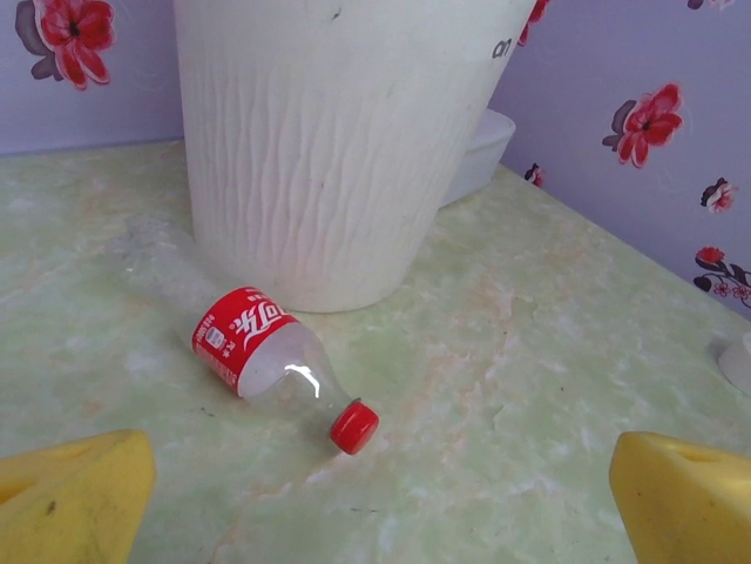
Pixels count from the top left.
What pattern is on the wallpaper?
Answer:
Floral
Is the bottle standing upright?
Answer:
No, the bottle is lying on its side.
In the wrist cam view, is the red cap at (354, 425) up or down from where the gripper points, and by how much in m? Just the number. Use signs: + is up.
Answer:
-0.137
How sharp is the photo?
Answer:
Slightly soft and hazy
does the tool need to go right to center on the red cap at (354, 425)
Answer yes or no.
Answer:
No.
